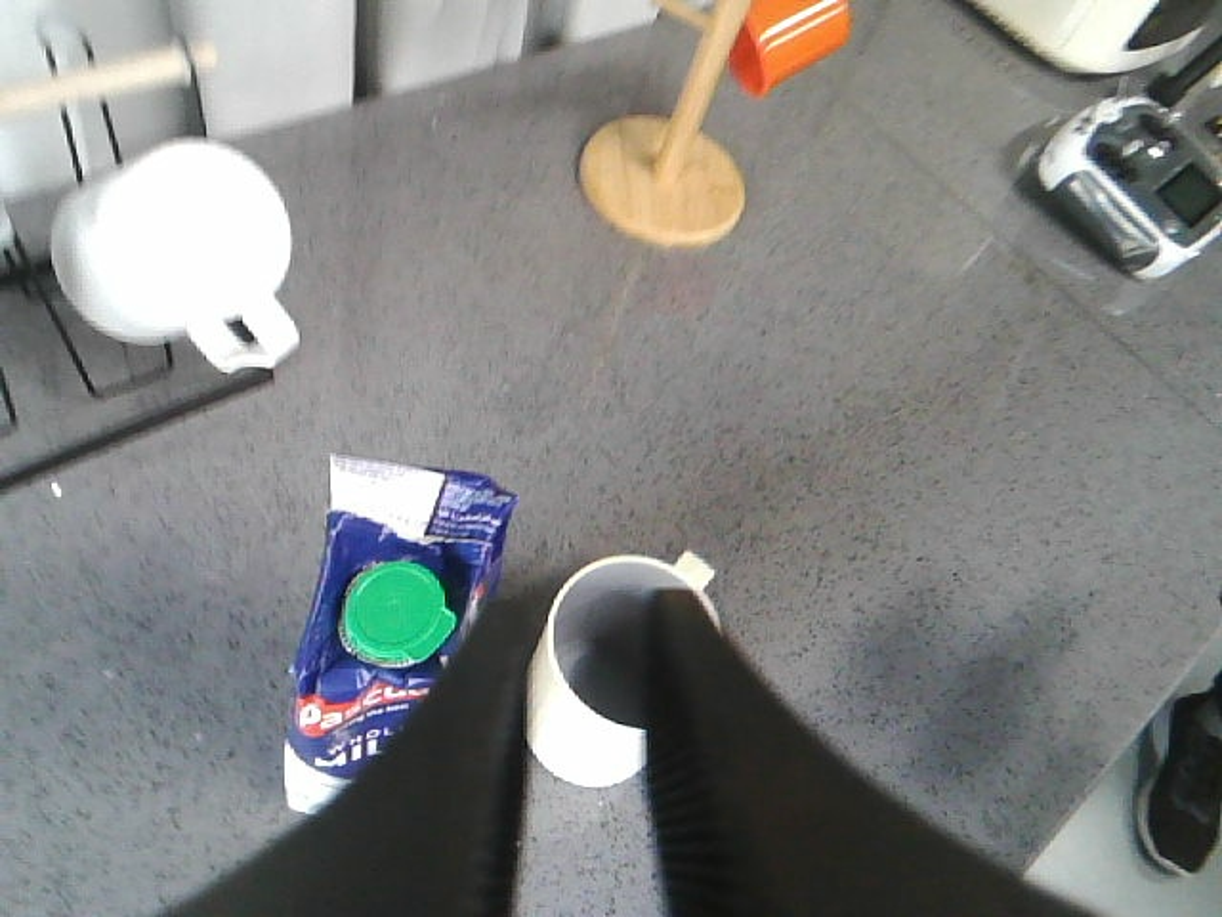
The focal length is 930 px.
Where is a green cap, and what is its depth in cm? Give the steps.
Position in the image: (396, 621)
Endpoints: (342, 614), (453, 614)
Size in the image = 453 - 342 = 111 px
Real size ≈ 3.5 cm
Distance = focal length · real size / size in the image = 930 · 3.5 / 111 = 29.3 cm
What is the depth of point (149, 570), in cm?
48.7
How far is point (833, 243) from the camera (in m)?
0.737
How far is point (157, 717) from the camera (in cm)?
44.9
